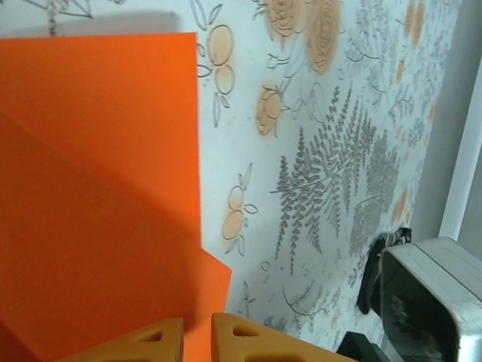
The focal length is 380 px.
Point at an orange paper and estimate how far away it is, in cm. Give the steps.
Location: (64, 257)
Opposite edges: (59, 39), (59, 355)
Apparent span = 355 - 39 = 316 px
Real span ~ 5.7 cm
Distance = focal length * real span / apparent span = 380 * 5.7 / 316 = 6.9 cm
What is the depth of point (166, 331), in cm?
8.1
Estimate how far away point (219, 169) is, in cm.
12.2
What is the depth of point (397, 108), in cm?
32.0
